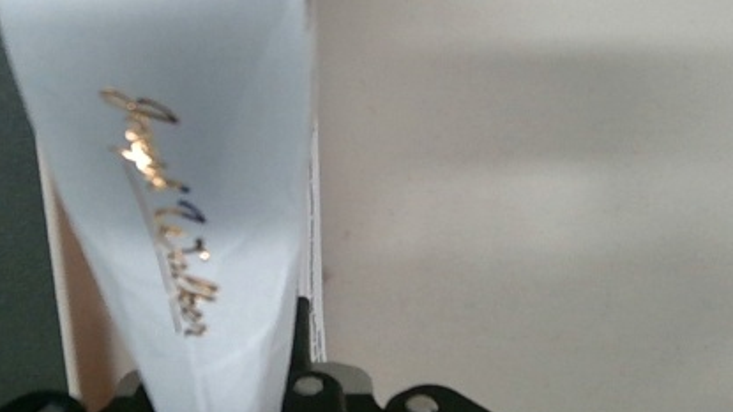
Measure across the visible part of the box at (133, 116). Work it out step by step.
Real size ≈ 3.6 cm
Endpoints: (34, 126), (309, 101)
Size in pixels = √((309 - 34)² + (126 - 101)²) = 276 px
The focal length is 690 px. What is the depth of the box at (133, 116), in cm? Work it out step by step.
Depth = focal length × real size / size in pixels = 690 × 3.6 / 276 = 9.0 cm
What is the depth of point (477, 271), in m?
0.192
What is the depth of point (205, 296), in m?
0.091
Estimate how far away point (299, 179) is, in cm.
9.6
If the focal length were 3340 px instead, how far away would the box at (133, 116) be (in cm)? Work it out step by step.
Depth = focal length × real size / size in pixels = 3340 × 3.6 / 276 = 43.6 cm
